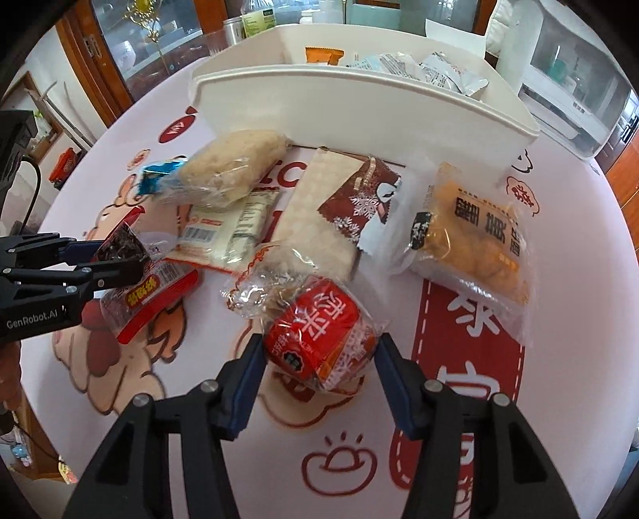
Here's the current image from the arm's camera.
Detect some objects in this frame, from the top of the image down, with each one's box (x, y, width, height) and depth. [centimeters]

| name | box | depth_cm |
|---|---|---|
| white plastic bin | [191, 24, 349, 148] | 13.7 |
| plastic wrapped bread | [158, 130, 132, 78] | 14.9 |
| yellow snack package | [366, 159, 170, 187] | 11.9 |
| cream snack packet | [167, 187, 113, 85] | 15.2 |

